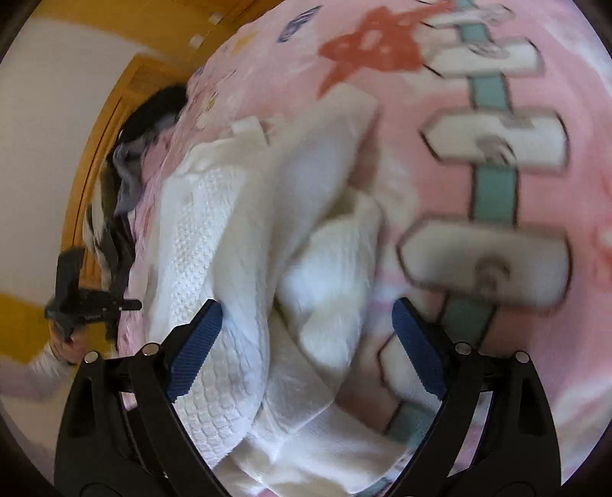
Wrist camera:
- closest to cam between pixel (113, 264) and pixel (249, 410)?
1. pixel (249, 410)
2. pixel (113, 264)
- 1
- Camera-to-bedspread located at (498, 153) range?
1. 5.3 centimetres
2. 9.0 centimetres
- 2
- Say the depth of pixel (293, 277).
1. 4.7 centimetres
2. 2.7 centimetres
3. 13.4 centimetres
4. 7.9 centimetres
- 3
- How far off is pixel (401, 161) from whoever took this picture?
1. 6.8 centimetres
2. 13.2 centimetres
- 2
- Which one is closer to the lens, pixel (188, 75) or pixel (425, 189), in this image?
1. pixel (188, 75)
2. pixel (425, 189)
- 2
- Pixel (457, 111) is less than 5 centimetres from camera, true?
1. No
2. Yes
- 1
